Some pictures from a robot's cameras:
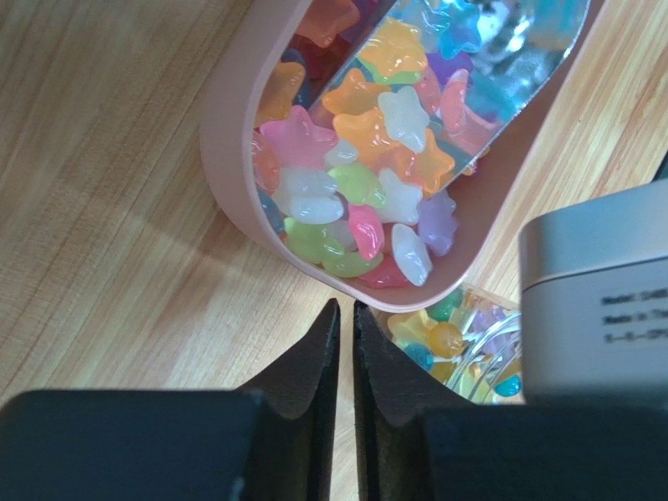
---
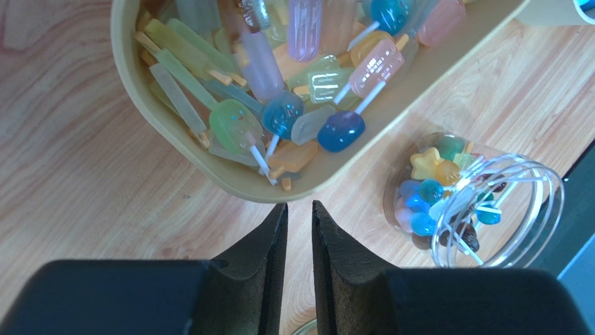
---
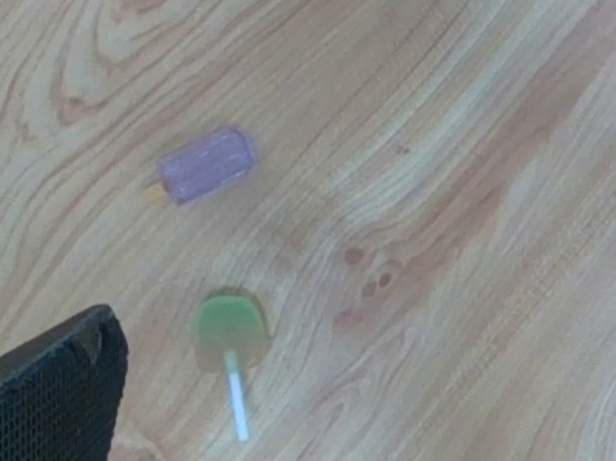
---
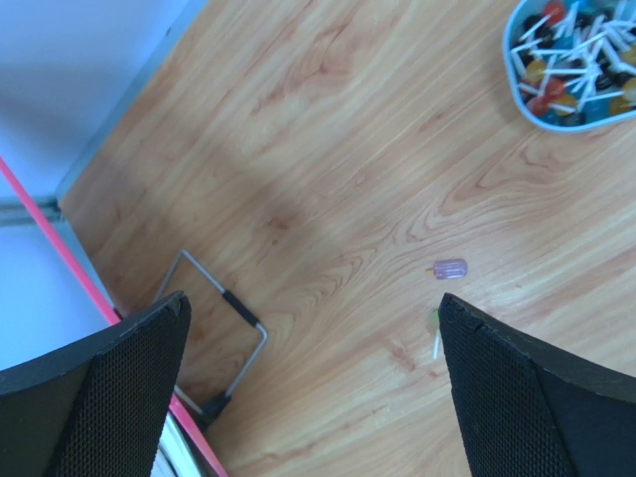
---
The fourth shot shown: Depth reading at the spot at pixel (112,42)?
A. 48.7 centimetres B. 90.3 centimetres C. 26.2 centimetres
A
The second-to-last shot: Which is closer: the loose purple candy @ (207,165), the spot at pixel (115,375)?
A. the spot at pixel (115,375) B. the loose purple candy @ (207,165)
A
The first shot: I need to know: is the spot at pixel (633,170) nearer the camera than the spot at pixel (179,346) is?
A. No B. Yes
A
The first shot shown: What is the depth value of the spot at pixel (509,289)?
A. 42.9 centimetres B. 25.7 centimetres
B
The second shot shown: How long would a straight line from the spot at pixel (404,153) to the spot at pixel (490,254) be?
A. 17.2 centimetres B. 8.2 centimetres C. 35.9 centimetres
A
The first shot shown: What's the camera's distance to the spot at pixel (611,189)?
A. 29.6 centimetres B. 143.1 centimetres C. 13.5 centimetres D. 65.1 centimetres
A
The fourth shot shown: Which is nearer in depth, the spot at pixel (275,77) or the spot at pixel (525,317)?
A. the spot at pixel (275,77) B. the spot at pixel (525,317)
B
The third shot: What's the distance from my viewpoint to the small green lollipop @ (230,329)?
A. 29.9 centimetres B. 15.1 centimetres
A
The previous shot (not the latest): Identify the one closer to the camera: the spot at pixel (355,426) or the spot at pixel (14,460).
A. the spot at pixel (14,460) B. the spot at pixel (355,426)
A
